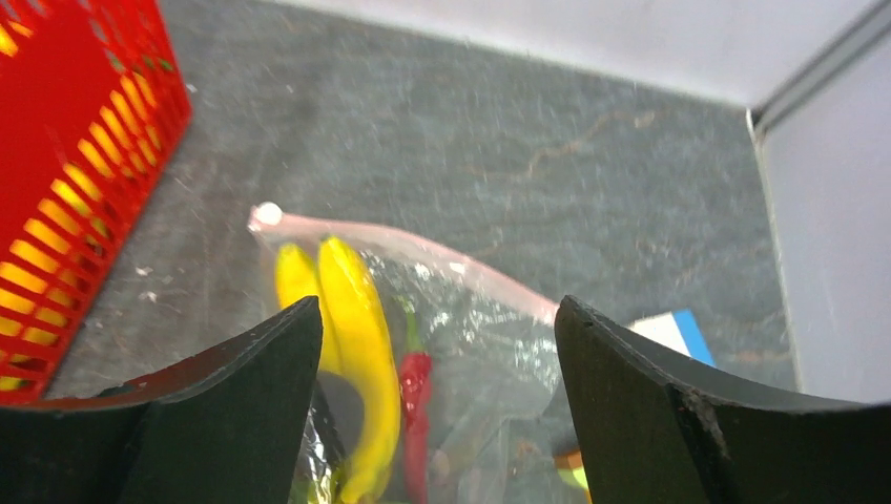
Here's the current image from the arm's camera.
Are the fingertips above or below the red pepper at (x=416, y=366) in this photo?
Above.
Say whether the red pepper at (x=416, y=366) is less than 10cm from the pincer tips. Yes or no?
No.
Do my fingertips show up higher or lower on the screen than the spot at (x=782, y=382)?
Higher.
